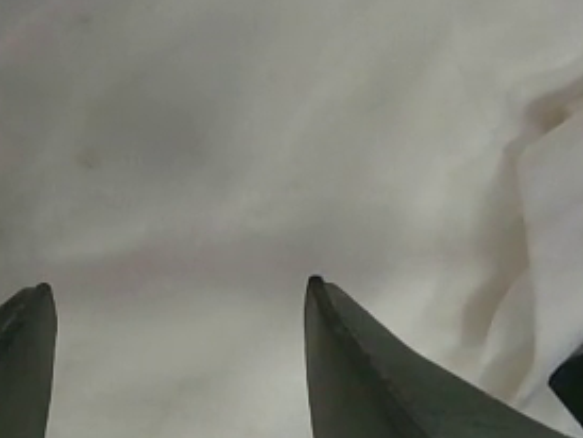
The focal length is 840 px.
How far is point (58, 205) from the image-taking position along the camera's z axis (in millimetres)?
157

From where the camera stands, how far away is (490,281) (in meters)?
0.220

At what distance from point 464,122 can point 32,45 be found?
10.2 cm

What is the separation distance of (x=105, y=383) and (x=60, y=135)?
0.060 metres

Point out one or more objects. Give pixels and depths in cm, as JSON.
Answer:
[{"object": "white t-shirt", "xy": [301, 73], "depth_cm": 17.1}]

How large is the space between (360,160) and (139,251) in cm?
5.4

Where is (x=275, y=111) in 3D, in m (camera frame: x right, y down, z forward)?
(-0.004, -0.022, 0.172)

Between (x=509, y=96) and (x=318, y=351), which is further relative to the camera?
(x=509, y=96)

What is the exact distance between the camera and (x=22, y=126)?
0.147m

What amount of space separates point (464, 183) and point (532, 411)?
8.1 centimetres

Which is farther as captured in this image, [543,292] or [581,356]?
[581,356]

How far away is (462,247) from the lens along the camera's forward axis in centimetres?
21.5

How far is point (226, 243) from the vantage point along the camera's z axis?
18.1 centimetres

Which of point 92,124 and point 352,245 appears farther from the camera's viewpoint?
point 352,245

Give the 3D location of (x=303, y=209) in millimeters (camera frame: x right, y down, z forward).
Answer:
(2, -2, 187)

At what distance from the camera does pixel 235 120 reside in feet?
0.553

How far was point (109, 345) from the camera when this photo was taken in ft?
0.583

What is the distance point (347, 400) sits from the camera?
0.111 metres
